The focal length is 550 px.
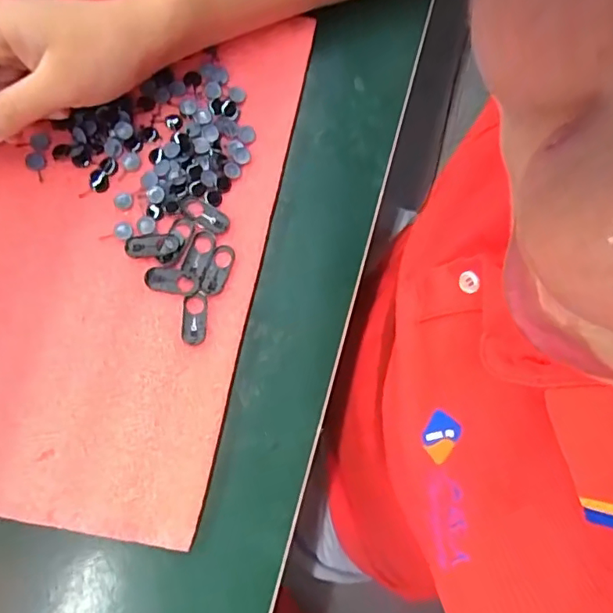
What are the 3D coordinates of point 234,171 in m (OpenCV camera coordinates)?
(-0.045, -0.084, 0.342)

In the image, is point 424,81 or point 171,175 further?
point 424,81

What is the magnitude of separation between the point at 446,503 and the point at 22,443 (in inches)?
8.88

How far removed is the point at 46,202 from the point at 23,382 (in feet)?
0.354

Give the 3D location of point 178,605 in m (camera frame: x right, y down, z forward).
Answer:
(-0.069, 0.162, 0.297)

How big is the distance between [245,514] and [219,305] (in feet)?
0.398

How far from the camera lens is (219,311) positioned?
325 mm

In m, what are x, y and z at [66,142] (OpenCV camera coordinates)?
(-0.146, -0.100, 0.335)

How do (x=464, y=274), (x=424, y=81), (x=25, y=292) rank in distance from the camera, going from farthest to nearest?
(x=424, y=81) > (x=25, y=292) > (x=464, y=274)

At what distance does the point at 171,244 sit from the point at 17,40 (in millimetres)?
130

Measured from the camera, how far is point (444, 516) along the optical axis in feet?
0.860

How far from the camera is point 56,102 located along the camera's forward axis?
0.295m

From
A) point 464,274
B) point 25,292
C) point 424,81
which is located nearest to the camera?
point 464,274

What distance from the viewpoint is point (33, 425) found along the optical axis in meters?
0.301

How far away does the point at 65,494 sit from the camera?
0.973ft

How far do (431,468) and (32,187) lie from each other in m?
0.281

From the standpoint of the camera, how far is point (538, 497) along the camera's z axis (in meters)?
0.211

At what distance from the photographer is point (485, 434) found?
9.73 inches

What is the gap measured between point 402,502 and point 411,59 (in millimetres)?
290

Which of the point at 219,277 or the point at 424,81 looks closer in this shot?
the point at 219,277

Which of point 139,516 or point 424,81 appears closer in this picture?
point 139,516

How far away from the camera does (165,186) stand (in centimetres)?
33.3

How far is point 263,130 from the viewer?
1.155ft
